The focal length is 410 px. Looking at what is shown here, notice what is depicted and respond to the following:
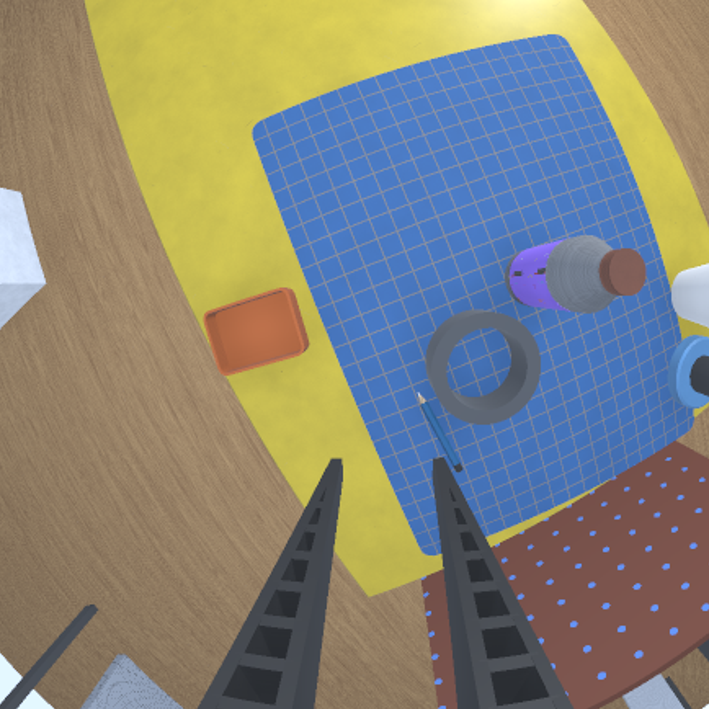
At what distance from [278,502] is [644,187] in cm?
144.8

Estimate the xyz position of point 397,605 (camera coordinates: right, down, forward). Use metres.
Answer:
(0.167, 1.059, 1.492)

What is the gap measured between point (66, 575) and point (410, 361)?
7.859 feet

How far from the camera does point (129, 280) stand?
4.398 feet

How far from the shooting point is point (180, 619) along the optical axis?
1.597 m

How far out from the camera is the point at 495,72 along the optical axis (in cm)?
34.6

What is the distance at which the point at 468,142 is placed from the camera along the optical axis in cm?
36.3

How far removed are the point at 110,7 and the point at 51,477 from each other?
6.340 feet

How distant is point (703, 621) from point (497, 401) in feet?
1.490

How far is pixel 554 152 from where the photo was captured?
35.7 cm

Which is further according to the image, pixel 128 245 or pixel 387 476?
pixel 128 245

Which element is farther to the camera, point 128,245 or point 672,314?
point 128,245

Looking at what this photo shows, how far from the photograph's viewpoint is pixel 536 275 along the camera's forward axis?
0.297 m

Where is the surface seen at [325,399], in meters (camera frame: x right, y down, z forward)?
(-0.029, 0.046, 0.415)

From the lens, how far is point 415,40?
13.67 inches

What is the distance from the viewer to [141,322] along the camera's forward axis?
1363mm
